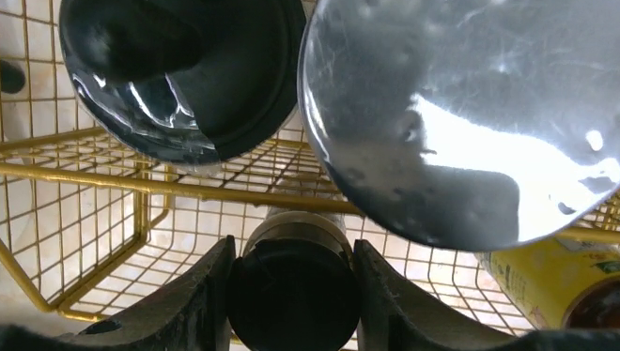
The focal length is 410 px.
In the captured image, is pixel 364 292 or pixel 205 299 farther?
pixel 364 292

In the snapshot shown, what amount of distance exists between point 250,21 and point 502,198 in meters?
0.067

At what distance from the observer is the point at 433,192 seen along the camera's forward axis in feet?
0.213

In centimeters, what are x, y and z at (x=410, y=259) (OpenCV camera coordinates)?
(6.6, 5.5, 26.3)

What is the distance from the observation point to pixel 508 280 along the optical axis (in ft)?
0.520

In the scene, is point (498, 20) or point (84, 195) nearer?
point (498, 20)

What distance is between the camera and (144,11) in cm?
7.1

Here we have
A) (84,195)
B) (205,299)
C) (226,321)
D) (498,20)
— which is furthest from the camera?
(84,195)

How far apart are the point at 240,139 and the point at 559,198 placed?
2.86 inches

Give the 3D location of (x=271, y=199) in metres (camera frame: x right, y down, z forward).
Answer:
(-0.010, 0.006, 0.102)

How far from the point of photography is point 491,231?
65 millimetres

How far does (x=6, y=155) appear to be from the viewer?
0.122 metres

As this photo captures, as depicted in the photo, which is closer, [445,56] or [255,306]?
[445,56]

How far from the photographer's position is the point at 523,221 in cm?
6.5

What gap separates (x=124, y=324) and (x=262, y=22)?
7.1 centimetres

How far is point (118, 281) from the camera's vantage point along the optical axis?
0.281m

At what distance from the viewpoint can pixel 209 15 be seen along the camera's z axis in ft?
0.306

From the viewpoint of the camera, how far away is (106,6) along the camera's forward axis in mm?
65

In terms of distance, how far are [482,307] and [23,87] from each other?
1.085 ft

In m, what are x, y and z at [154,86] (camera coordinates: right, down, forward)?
(-0.037, -0.021, 0.098)

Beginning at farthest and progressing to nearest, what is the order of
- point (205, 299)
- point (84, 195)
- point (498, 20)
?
1. point (84, 195)
2. point (205, 299)
3. point (498, 20)

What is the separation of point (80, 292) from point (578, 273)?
187 millimetres

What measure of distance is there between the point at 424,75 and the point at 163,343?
5.9cm
